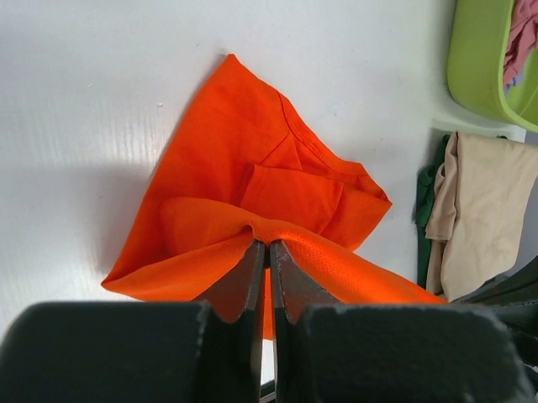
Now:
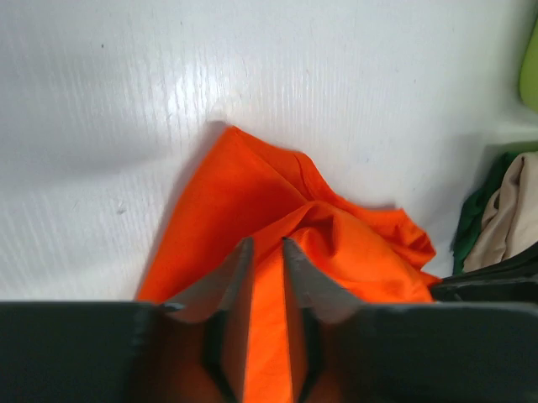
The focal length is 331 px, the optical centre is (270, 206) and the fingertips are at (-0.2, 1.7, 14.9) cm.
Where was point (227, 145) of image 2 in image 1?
[228, 69]
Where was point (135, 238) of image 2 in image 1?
[164, 129]
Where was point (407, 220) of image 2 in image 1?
[366, 174]
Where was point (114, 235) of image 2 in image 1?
[152, 122]
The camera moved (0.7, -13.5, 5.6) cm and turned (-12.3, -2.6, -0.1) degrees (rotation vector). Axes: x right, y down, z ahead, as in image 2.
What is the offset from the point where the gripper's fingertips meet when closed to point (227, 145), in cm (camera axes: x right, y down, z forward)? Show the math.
In image 1: (228, 69)
Lens distortion: small
Without the rotation = (228, 69) rotated by (12.3, 2.6, 0.1) degrees = (239, -23)
Disparity in y = -23 - 145 = -168 px
Pixels from centre = -23 - 206 = -229 px
Depth = (focal length * move down - pixels from centre * move ahead) / disparity = (331 * (-13.5) - (-229) * 5.6) / (-168) = (-4468.5 - (-1282.4)) / (-168) = -3186.1 / (-168) = 19.0 cm
Right of the camera = (x - centre x) * depth / focal length = (227 - 270) * 19.0 / 331 = -2.5 cm
Down from the camera = (y - centre y) * depth / focal length = (145 - 206) * 19.0 / 331 = -3.5 cm
Offset = (right, down, depth) - fingertips = (-2.5, -3.5, 19.0) - (-0.2, 1.7, 14.9) = (-2.3, -5.2, 4.1) cm
Between the fingers? no
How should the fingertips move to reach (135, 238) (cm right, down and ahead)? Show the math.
In image 1: (164, 129)
Lens distortion: small
Without the rotation = (164, 129) rotated by (12.3, 2.6, 0.1) degrees = (173, 50)
Disparity in y = 50 - 238 = -188 px
Pixels from centre = 50 - 206 = -156 px
Depth = (focal length * move down - pixels from centre * move ahead) / disparity = (331 * (-13.5) - (-156) * 5.6) / (-188) = (-4468.5 - (-873.6)) / (-188) = -3594.9 / (-188) = 19.1 cm
Right of the camera = (x - centre x) * depth / focal length = (135 - 270) * 19.1 / 331 = -7.8 cm
Down from the camera = (y - centre y) * depth / focal length = (238 - 206) * 19.1 / 331 = 1.8 cm
Offset = (right, down, depth) - fingertips = (-7.8, 1.8, 19.1) - (-0.2, 1.7, 14.9) = (-7.6, 0.1, 4.2) cm
Between the fingers? no
